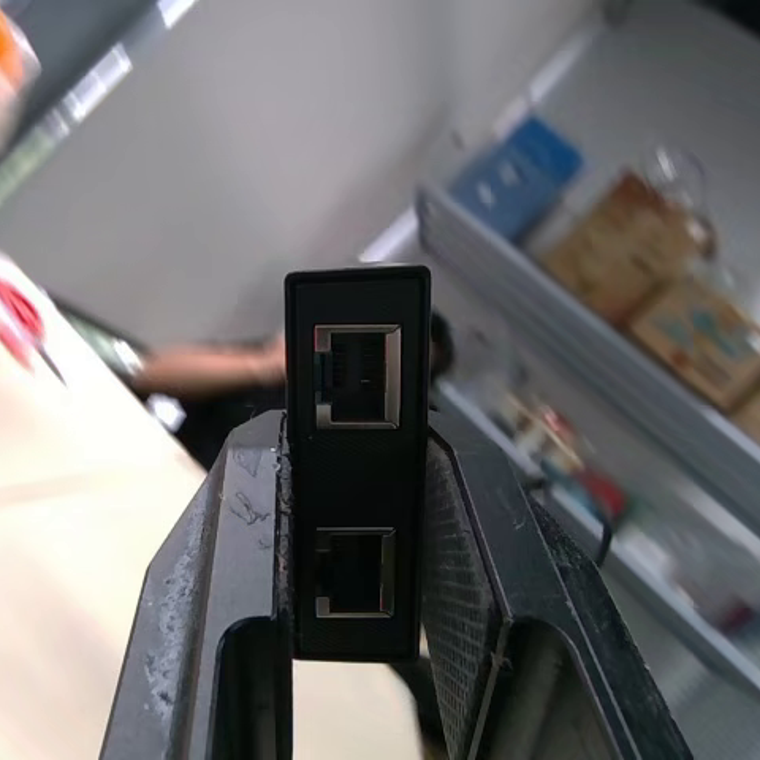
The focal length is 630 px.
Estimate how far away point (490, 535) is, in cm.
6.6
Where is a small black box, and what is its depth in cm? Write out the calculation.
Position in the image: (355, 461)
Edge pixels: (358, 269), (358, 661)
Apparent size = 661 - 269 = 392 px
Actual size ~ 5.6 cm
Depth = focal length * actual size / apparent size = 630 * 5.6 / 392 = 9.0 cm
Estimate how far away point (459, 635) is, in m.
0.07
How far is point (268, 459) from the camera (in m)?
0.08
